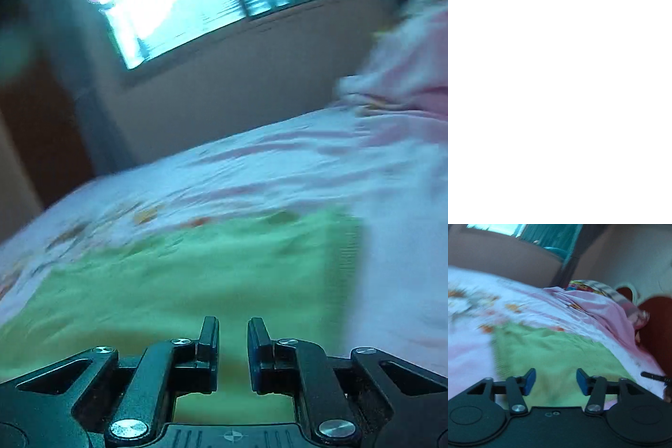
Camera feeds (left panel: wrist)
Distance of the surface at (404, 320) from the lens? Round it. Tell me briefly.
Estimated at 8 in.
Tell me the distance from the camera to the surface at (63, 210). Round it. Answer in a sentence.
It's 44 in away.
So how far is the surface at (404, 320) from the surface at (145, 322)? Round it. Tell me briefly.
9 in
